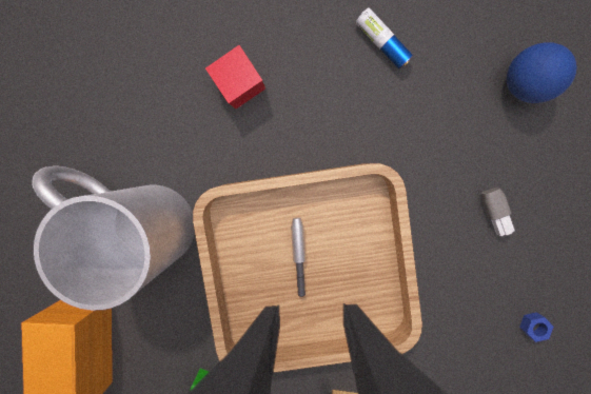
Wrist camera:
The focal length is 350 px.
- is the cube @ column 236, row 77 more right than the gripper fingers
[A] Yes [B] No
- [B]
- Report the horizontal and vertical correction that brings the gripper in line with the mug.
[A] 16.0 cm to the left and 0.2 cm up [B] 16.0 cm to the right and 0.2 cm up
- [A]
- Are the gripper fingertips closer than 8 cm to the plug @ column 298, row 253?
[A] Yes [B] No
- [B]
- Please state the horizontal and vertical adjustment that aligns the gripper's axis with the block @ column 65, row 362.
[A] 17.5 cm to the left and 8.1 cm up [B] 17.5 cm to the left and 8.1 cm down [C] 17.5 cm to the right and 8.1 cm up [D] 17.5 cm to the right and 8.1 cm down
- [B]
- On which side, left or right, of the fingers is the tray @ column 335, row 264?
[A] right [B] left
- [A]
